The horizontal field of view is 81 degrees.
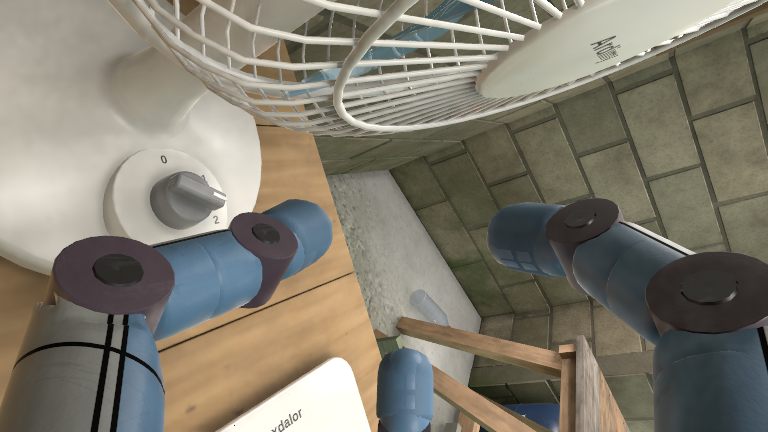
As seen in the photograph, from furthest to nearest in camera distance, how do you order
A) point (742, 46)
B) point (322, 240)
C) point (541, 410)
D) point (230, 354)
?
1. point (541, 410)
2. point (742, 46)
3. point (230, 354)
4. point (322, 240)

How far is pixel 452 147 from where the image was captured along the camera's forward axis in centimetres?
200.4

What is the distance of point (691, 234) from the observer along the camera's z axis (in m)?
1.893

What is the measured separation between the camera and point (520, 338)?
7.586 ft

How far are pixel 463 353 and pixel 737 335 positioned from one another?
93.33 inches

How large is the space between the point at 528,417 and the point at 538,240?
211.6cm

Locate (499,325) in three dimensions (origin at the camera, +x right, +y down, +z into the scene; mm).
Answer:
(631, 598, 2466)

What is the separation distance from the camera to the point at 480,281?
7.936 feet

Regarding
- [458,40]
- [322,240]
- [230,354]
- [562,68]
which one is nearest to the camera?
[322,240]

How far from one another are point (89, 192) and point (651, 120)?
1.879m

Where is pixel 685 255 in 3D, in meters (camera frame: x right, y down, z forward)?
(0.052, 0.007, 0.078)

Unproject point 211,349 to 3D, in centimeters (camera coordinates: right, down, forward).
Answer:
(-11.3, 8.7, 29.5)

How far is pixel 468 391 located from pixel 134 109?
51.56 inches

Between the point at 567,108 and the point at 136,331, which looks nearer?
the point at 136,331

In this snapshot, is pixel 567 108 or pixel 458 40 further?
pixel 567 108

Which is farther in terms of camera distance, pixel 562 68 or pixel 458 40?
pixel 458 40

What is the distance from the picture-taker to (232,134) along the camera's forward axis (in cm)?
32.6

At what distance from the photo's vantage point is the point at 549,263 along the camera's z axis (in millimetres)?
106

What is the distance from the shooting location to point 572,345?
1336mm

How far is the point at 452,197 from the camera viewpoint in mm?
2160

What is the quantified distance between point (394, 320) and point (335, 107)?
1.818 meters

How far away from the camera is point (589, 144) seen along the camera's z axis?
1.809m
